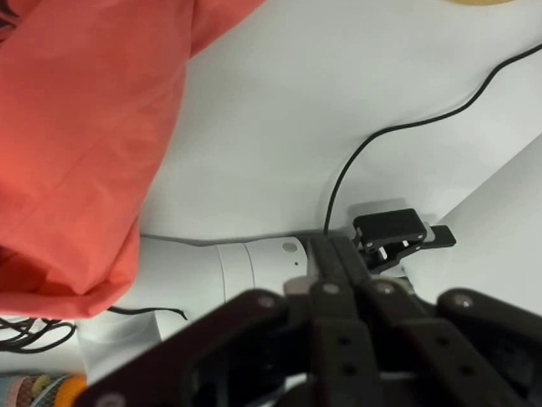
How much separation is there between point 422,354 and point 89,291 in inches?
10.33

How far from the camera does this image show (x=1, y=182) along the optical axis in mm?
259

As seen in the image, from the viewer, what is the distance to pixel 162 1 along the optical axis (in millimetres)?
231

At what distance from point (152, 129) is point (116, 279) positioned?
11.2 cm

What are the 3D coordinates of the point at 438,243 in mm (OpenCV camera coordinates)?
(154, 37, 445)

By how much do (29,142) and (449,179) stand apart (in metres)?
0.37

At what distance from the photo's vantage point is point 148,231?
404 millimetres

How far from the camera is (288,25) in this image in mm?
294

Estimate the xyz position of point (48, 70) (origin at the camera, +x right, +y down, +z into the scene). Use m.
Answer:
(-0.116, -0.069, 0.238)

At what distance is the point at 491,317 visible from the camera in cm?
11.5

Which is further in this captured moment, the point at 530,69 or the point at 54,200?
the point at 530,69

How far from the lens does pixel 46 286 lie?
0.30m

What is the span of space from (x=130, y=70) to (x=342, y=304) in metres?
0.18

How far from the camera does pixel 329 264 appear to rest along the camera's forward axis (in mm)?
145

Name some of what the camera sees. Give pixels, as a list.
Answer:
- black cable (424, 122)

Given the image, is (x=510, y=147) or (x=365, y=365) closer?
(x=365, y=365)

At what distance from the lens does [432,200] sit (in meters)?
0.48
